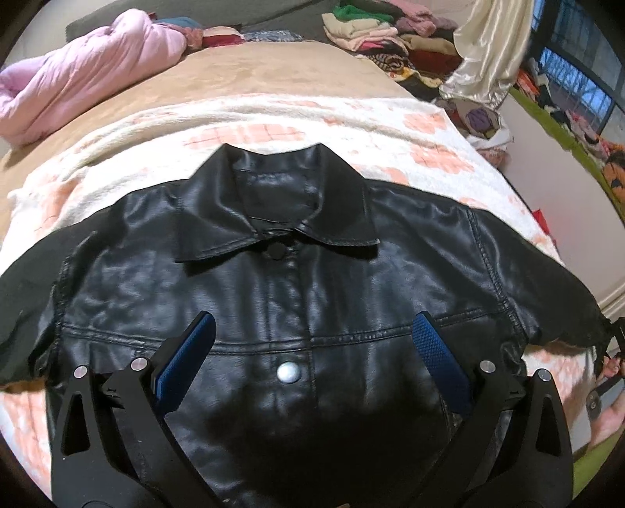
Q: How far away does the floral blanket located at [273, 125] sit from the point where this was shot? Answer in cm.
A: 33.2 cm
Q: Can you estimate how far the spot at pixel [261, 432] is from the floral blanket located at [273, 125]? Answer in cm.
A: 37.6 cm
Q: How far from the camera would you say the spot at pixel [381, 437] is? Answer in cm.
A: 12.3 cm
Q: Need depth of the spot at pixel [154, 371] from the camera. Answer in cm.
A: 6.2 cm
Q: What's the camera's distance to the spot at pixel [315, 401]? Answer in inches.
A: 5.4 in
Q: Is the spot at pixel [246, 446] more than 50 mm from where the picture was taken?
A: yes
